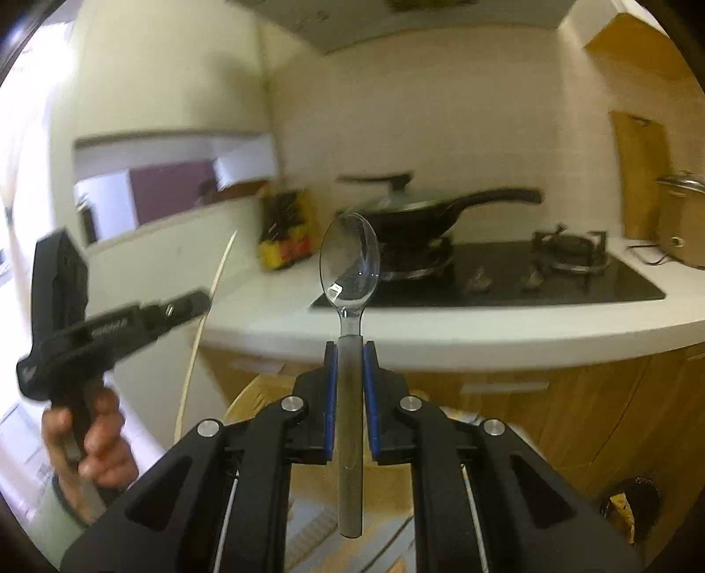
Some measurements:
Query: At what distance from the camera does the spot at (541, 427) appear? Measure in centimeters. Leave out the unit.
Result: 35.0
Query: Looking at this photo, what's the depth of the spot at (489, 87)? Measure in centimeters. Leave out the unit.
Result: 60.3
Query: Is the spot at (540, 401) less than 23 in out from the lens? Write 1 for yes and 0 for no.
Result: 1
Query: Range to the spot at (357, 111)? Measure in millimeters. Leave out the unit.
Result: 795
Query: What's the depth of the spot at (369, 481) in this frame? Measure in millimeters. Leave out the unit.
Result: 192
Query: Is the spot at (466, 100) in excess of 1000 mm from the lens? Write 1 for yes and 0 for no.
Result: 0
